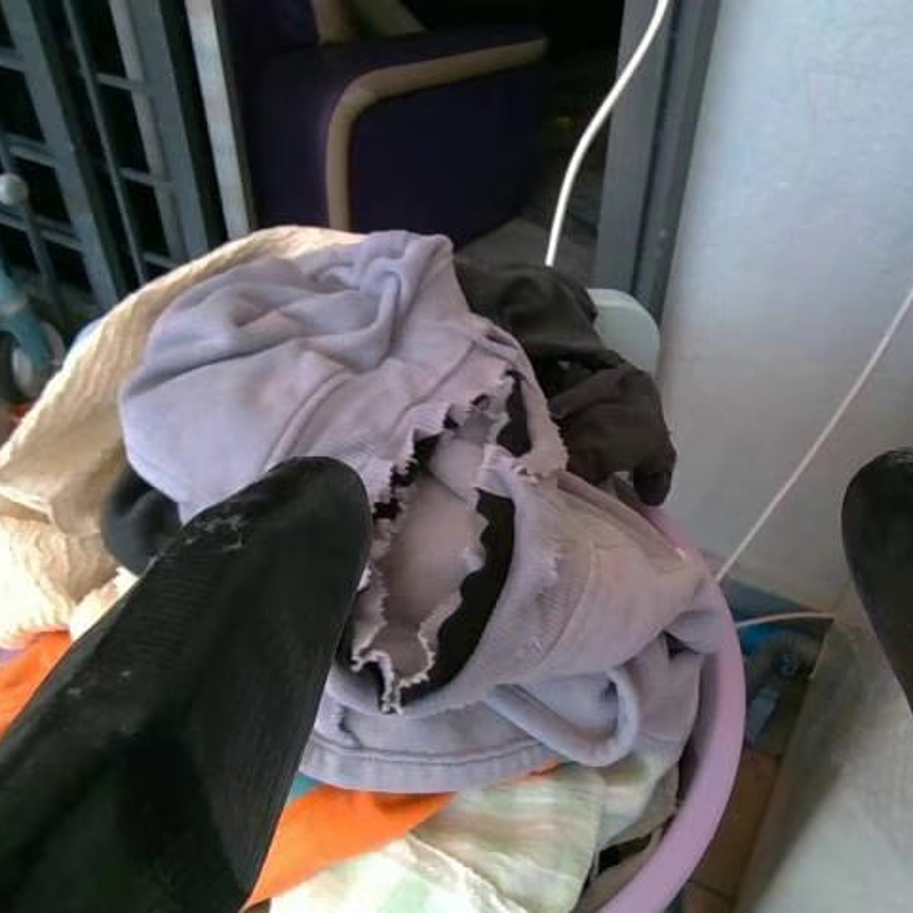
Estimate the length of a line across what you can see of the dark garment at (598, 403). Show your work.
True span ≈ 14.4 cm
Edge pixels: (514, 266), (659, 503)
Span in pixels = √((659 − 514)² + (503 − 266)²) = 278 px
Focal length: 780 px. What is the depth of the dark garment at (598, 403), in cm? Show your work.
Distance = focal length × true span ÷ span in pixels = 780 × 14.4 ÷ 278 = 40.4 cm
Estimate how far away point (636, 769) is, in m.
0.29
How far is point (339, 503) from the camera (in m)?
0.10
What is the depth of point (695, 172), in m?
0.85
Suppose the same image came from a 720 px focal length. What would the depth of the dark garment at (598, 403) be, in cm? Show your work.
Distance = focal length × true span ÷ span in pixels = 720 × 14.4 ÷ 278 = 37.3 cm
